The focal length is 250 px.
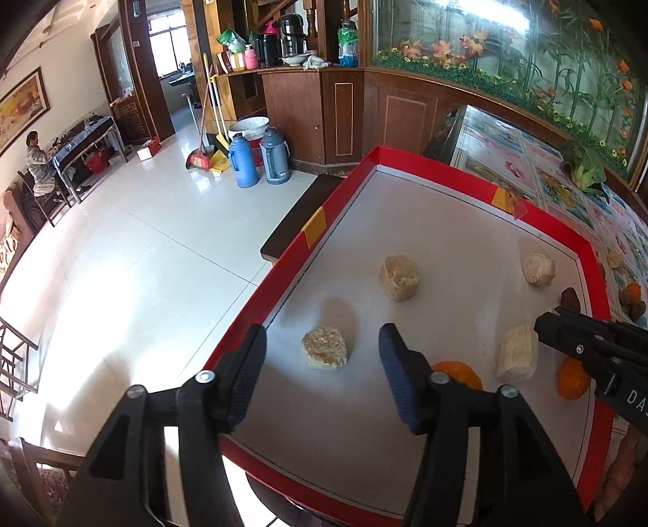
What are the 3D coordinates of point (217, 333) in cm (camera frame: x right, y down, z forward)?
(-42.6, 26.9, 93.4)

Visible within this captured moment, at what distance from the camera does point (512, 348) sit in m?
0.099

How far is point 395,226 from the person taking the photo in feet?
0.599

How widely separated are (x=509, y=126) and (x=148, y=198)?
220.2cm

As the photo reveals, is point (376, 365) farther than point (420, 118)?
No

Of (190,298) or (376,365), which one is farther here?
(190,298)

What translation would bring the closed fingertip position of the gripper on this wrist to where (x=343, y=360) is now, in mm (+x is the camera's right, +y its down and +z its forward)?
(11, 12, -13)

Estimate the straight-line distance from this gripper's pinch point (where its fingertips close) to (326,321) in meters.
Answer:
0.010

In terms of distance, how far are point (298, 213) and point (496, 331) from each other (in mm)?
580

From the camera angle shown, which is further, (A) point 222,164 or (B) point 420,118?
(A) point 222,164

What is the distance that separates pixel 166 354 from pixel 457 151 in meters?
1.157

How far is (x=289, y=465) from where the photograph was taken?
92mm

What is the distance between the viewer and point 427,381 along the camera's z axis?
0.238ft

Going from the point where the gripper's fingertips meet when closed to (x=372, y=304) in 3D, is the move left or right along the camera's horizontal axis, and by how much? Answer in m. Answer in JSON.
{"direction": "right", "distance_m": 0.030}

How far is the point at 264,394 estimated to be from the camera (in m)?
0.114

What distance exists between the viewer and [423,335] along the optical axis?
130 millimetres

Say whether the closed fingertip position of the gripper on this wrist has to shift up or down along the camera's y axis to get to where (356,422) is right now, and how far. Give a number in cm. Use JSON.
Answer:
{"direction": "down", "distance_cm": 4.1}

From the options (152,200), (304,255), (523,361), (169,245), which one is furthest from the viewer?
(152,200)

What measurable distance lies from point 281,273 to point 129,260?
156.1 cm

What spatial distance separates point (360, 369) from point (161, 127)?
3560 millimetres

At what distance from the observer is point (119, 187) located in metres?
1.808

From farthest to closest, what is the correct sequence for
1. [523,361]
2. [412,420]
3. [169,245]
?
1. [169,245]
2. [523,361]
3. [412,420]

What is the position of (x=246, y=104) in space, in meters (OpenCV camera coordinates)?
(-0.576, -1.255, 1.566)

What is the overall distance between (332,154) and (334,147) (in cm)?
5.0

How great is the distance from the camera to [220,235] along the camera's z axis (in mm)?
1270

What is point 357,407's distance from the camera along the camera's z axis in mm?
109

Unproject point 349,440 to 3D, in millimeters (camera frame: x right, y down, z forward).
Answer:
(14, 83, 99)
